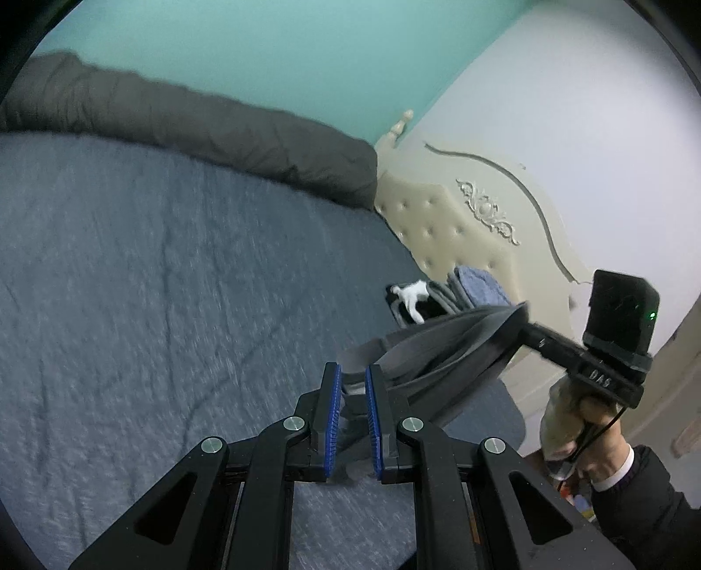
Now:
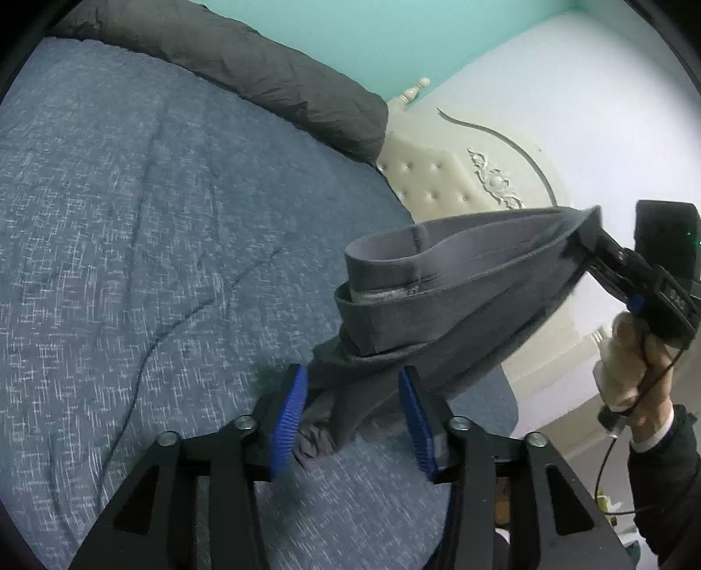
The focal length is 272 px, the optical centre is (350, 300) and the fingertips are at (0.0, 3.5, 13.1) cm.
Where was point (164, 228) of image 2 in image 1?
[187, 330]
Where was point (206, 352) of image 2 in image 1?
[227, 414]
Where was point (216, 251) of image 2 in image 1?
[227, 341]
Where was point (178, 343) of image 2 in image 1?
[208, 410]
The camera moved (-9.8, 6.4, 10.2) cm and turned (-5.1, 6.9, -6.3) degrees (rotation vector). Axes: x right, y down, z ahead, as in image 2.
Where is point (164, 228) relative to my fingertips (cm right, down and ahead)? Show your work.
Same point in image 1: (187, 330)
Lens distortion: too large to triangulate
Depth by eye ≈ 24.7 cm
Right of the camera ≈ -21.0 cm
Down from the camera ≈ -8.1 cm
Offset = (right, down, depth) − fingertips = (-21.0, -8.1, 24.7) − (0.0, 3.5, 13.1) = (-21.0, -11.6, 11.6) cm
Between the fingers? no
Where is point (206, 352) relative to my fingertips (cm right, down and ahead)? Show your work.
Same point in image 1: (227, 414)
Lens distortion: too large to triangulate
Depth by eye ≈ 22.2 cm
Right of the camera ≈ -13.3 cm
Down from the camera ≈ 4.8 cm
Offset = (right, down, depth) − fingertips = (-13.3, 4.8, 22.2) − (0.0, 3.5, 13.1) = (-13.3, 1.3, 9.1) cm
Between the fingers? no
